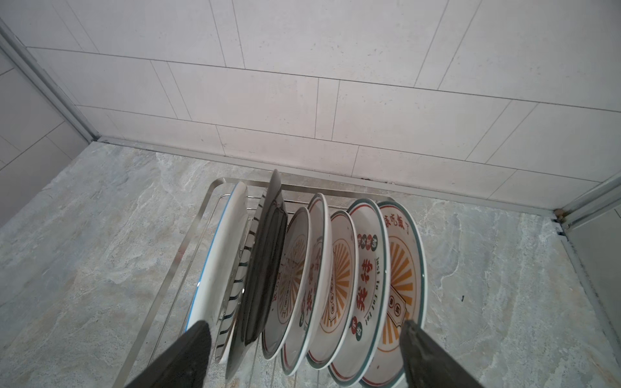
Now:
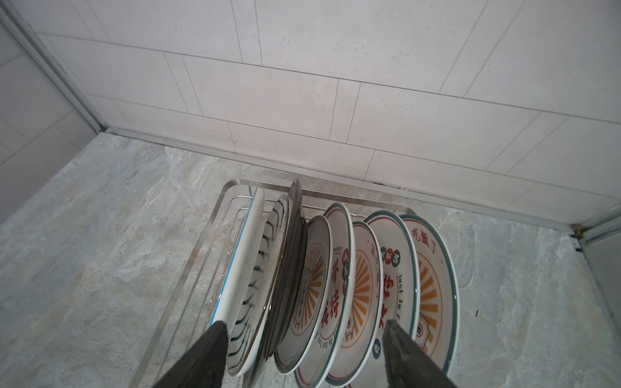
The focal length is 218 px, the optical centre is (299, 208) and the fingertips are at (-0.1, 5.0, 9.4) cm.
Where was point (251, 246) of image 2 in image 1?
[229, 239]
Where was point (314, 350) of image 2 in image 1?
[297, 333]
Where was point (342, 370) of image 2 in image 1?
[323, 352]
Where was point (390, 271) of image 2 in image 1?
[369, 256]
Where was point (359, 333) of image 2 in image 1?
[341, 316]
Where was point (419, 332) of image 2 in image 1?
[398, 312]
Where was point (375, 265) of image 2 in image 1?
[354, 250]
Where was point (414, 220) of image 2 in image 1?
[392, 206]
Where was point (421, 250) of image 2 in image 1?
[398, 234]
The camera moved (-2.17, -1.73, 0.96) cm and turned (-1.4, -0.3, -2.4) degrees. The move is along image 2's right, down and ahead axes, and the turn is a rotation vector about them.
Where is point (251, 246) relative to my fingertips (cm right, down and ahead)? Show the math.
In image 1: (229, 239)
Lens distortion: small
Without the rotation = (229, 239) rotated by (1.4, 0.3, 2.4) degrees = (229, 231)
Disparity in x = 229 - 251 = -22 px
Pixels from centre = 229 - 299 = -70 px
Depth = (focal length * move right - pixels from centre * move ahead) / disparity = (218 * (-2.17) - (-70) * 0.96) / (-22) = (-473.06 - (-67.2)) / (-22) = -405.86 / (-22) = 18.4 cm
Right of the camera ≈ -4.1 cm
Down from the camera ≈ 3.0 cm
From the fingertips = (right, down, depth) - fingertips = (-4.1, 3.0, 18.4) - (-0.1, 5.0, 9.4) = (-4.0, -2.0, 9.0) cm
Would closing now pinch that exact spot? no
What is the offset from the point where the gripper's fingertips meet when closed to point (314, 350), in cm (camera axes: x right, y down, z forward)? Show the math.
In image 1: (297, 333)
Lens distortion: small
Without the rotation = (297, 333) rotated by (1.4, 0.3, 2.4) degrees = (293, 326)
Disparity in y = 326 - 350 = -24 px
Pixels from centre = 326 - 208 = 118 px
Depth = (focal length * move down - pixels from centre * move ahead) / disparity = (218 * (-1.73) - 118 * 0.96) / (-24) = (-377.14 - 113.28) / (-24) = -490.42 / (-24) = 20.4 cm
Right of the camera ≈ 1.5 cm
Down from the camera ≈ 12.4 cm
From the fingertips = (right, down, depth) - fingertips = (1.5, 12.4, 20.4) - (-0.1, 5.0, 9.4) = (1.6, 7.4, 11.0) cm
Would closing now pinch that exact spot? no
